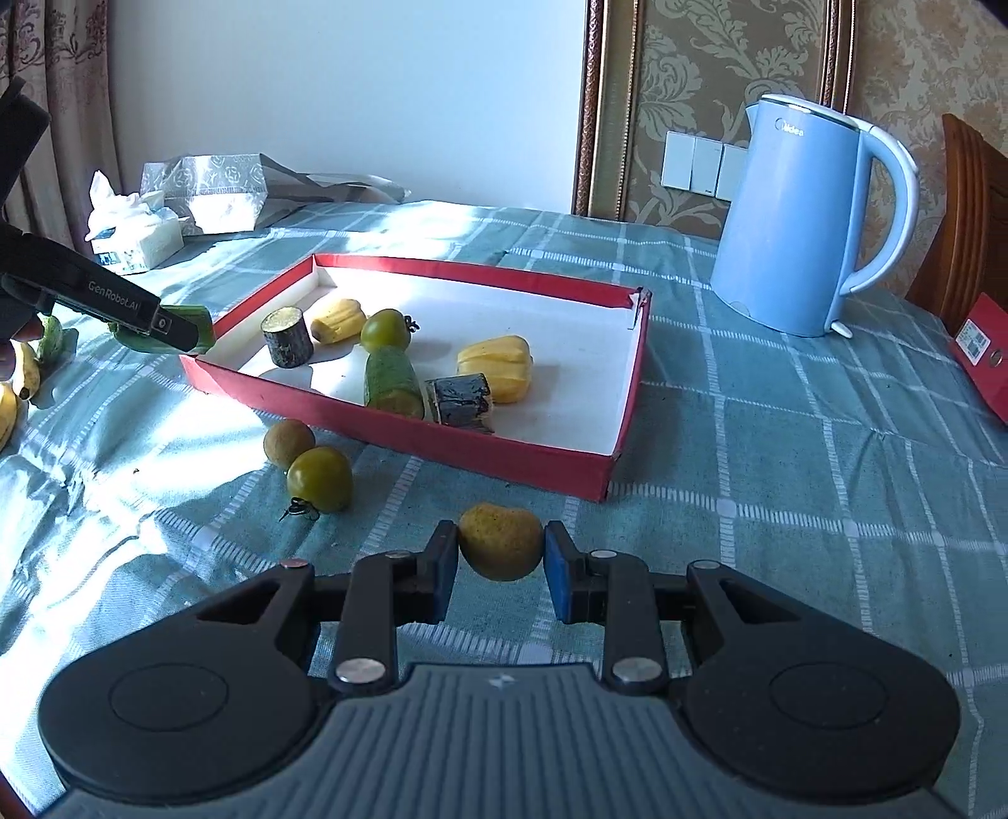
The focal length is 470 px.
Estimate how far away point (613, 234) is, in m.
0.569
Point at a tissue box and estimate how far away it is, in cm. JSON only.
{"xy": [124, 248], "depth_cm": 48.2}
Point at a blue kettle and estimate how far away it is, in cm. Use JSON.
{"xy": [785, 260], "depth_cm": 37.2}
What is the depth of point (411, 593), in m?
0.089
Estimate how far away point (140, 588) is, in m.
0.182
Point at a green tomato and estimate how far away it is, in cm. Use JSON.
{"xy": [386, 328], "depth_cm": 31.7}
